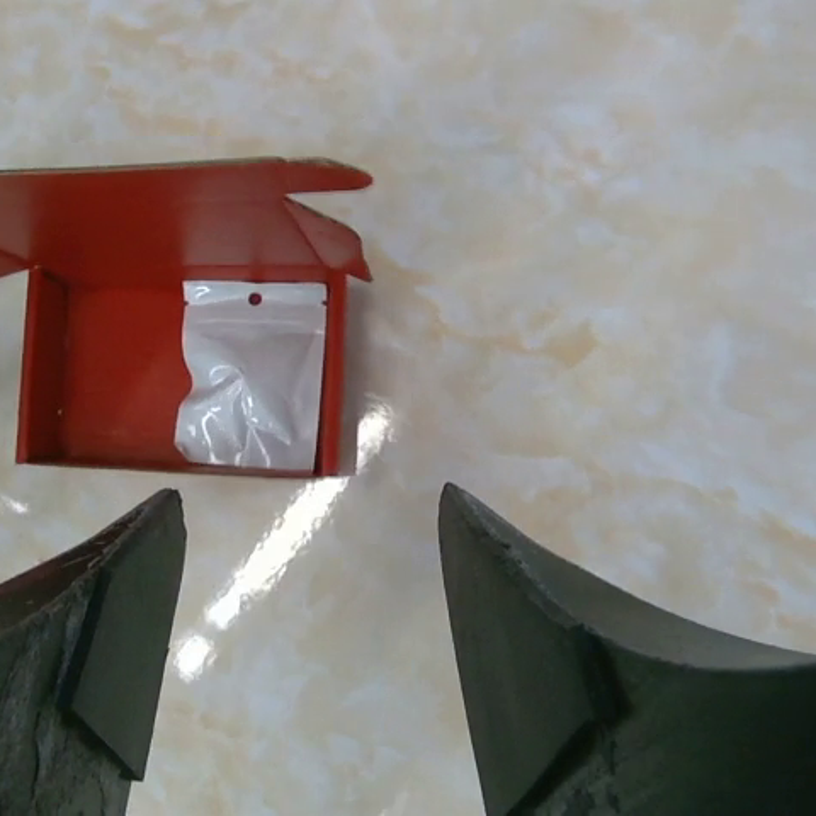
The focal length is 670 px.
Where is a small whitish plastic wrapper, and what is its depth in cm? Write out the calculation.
Pixel: (252, 335)
Endpoints: (245, 466), (256, 284)
Size in pixels = √((256 − 245)² + (466 − 284)²) = 182 px
True size ≈ 7.4 cm
Distance from the camera = focal length × true size / size in pixels = 670 × 7.4 / 182 = 27.2 cm
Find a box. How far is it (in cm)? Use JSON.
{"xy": [109, 242], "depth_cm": 22.5}
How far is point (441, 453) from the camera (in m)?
0.263
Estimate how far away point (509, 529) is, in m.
0.118
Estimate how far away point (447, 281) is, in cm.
26.8
